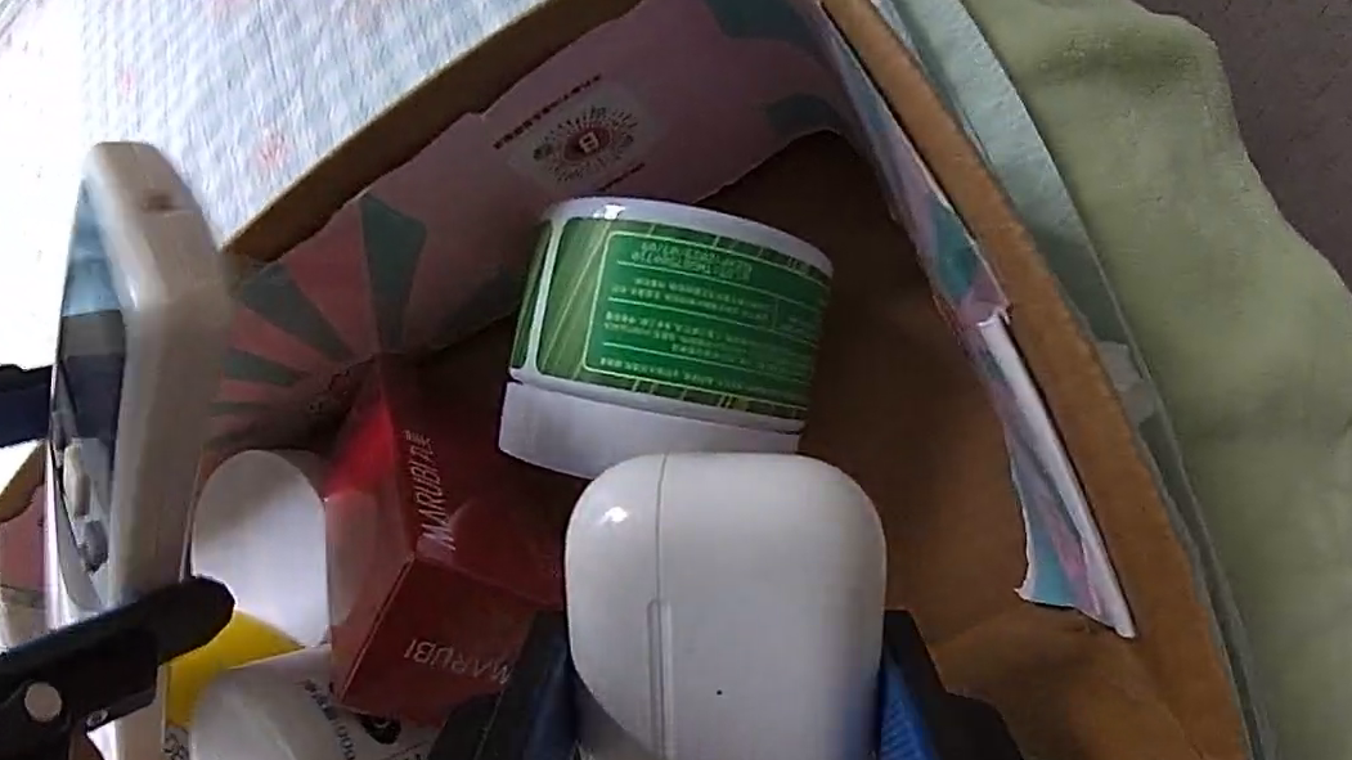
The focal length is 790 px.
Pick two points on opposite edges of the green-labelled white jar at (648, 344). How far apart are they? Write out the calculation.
Actual size ~ 6.4 cm
Edges: (518, 319), (813, 376)
Apparent size = sqrt((813 - 518)**2 + (376 - 319)**2) = 300 px
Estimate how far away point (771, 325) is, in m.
0.158
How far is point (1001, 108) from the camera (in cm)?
19.4
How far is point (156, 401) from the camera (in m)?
0.096
